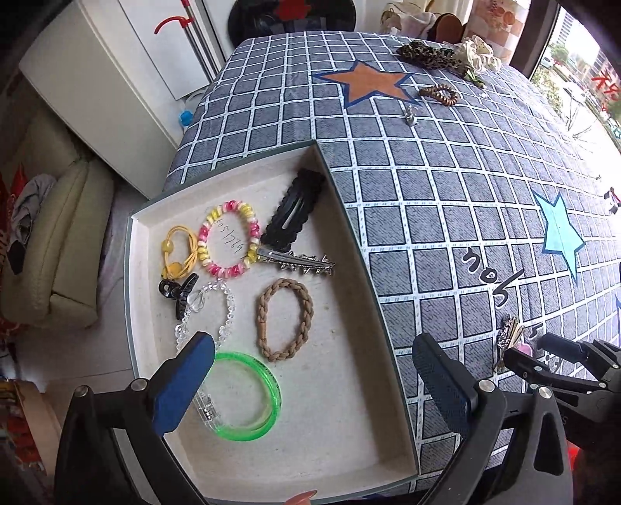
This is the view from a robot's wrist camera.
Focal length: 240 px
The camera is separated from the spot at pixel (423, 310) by 18.0 cm.
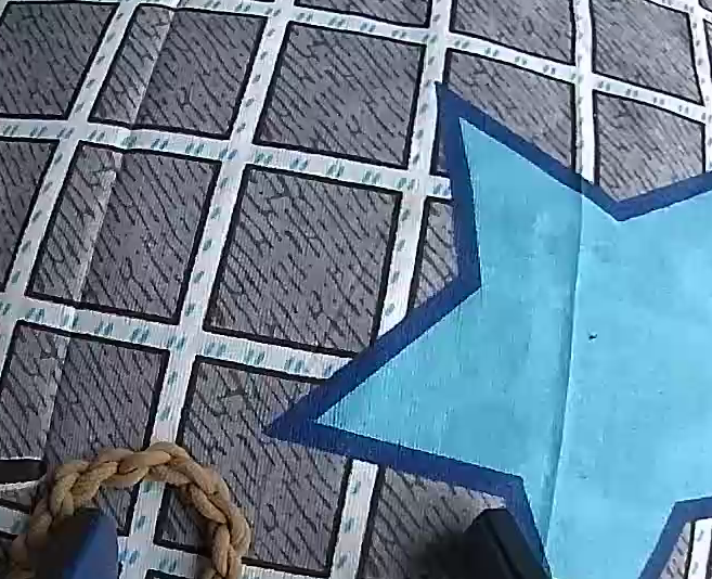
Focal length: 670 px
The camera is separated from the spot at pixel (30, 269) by 11.3 cm.
